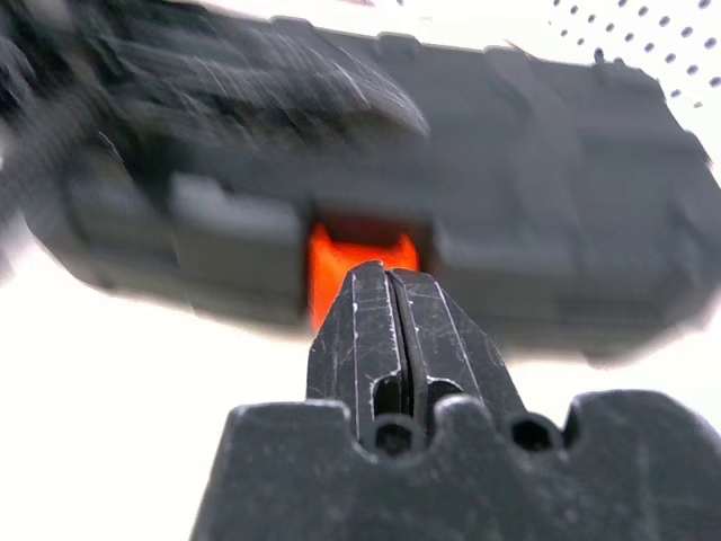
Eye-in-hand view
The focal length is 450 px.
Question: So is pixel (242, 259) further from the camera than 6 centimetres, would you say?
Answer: yep

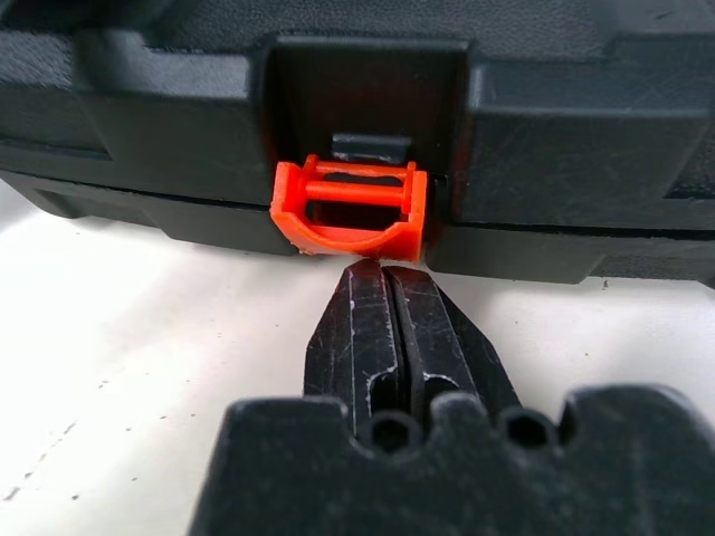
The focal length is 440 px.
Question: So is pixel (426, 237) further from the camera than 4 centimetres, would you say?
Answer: yep

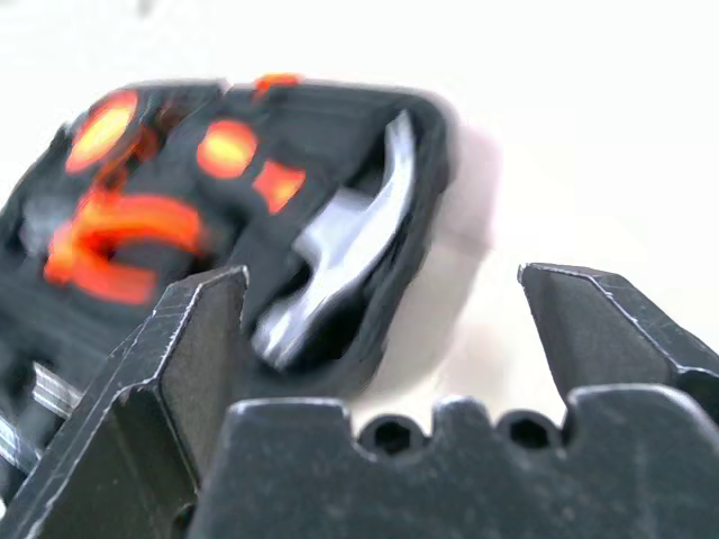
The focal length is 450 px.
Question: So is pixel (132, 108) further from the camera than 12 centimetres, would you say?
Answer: yep

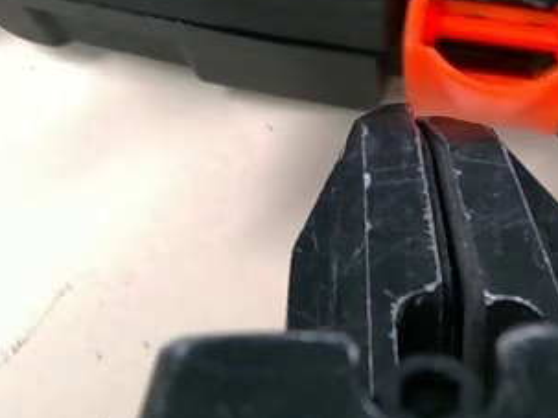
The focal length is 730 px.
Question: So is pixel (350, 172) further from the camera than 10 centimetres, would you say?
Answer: nope

